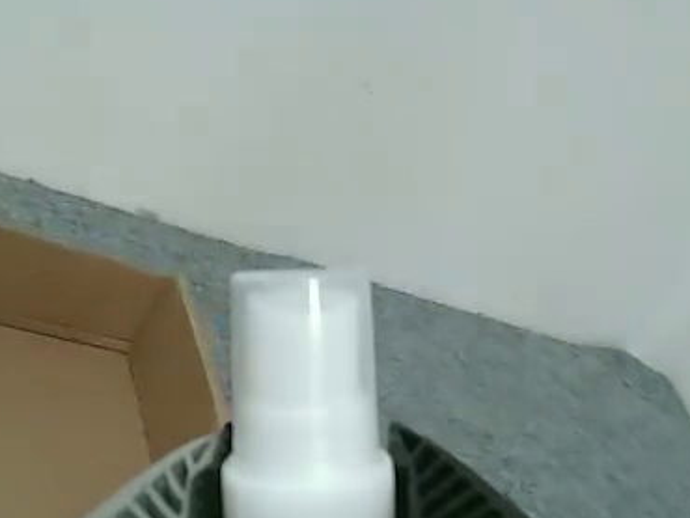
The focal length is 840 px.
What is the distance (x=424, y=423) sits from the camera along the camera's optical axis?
496 mm

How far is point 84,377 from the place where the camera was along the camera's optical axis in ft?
1.23

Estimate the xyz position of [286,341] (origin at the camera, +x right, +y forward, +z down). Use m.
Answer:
(-0.008, 0.118, 0.012)

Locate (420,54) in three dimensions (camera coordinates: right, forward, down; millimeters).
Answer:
(48, 540, -128)

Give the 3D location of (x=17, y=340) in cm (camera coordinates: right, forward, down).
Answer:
(-14.5, 37.2, 3.6)

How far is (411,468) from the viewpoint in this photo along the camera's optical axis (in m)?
0.12

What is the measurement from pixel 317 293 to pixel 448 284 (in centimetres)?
55.5

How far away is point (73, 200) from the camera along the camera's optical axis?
50.3cm

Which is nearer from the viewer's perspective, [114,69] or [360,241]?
[114,69]

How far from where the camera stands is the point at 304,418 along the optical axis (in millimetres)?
115

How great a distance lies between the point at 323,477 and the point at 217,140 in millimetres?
436

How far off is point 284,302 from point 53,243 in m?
0.27

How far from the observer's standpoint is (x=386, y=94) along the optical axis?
21.64 inches

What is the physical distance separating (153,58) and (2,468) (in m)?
0.26

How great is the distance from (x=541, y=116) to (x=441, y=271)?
13.9 centimetres

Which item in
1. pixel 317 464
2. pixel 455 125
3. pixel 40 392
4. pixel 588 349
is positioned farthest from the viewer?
pixel 588 349

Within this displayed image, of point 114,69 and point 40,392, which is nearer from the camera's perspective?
point 40,392

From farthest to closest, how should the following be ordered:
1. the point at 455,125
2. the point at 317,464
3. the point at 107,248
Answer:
1. the point at 455,125
2. the point at 107,248
3. the point at 317,464

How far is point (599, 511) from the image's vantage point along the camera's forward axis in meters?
0.52

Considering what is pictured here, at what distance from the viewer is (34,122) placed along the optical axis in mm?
482

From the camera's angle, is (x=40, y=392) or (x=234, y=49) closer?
(x=40, y=392)

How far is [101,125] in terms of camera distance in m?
0.50

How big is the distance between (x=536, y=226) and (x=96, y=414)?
16.10 inches
